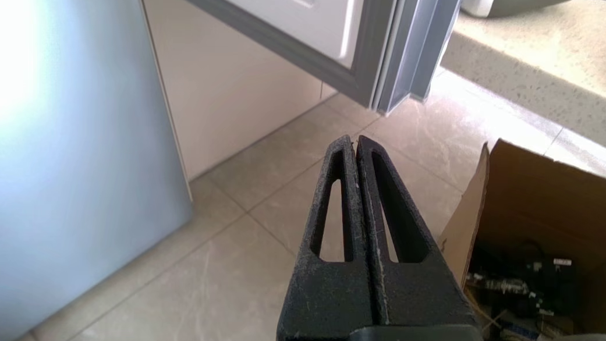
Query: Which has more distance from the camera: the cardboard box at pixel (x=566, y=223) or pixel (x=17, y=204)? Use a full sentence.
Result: Between the cardboard box at pixel (x=566, y=223) and pixel (x=17, y=204), the one that lies farther from the camera is the cardboard box at pixel (x=566, y=223).
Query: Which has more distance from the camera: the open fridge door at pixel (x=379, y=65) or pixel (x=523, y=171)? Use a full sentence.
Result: Between the open fridge door at pixel (x=379, y=65) and pixel (x=523, y=171), the one that lies farther from the camera is pixel (x=523, y=171).
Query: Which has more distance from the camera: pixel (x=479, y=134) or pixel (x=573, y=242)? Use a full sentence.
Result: Between pixel (x=479, y=134) and pixel (x=573, y=242), the one that lies farther from the camera is pixel (x=479, y=134).
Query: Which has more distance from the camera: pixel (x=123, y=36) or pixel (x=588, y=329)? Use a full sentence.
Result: Between pixel (x=123, y=36) and pixel (x=588, y=329), the one that lies farther from the camera is pixel (x=588, y=329).
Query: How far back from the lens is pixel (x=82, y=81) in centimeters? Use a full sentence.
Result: The depth of pixel (x=82, y=81) is 69.2 cm.
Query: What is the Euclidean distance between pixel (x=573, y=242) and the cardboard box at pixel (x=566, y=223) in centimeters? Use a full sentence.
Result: Between pixel (x=573, y=242) and the cardboard box at pixel (x=566, y=223), the distance is 6.9 cm.
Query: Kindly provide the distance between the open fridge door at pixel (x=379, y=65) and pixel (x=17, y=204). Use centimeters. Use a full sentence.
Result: The 3D distance between the open fridge door at pixel (x=379, y=65) and pixel (x=17, y=204) comes to 75.9 cm.
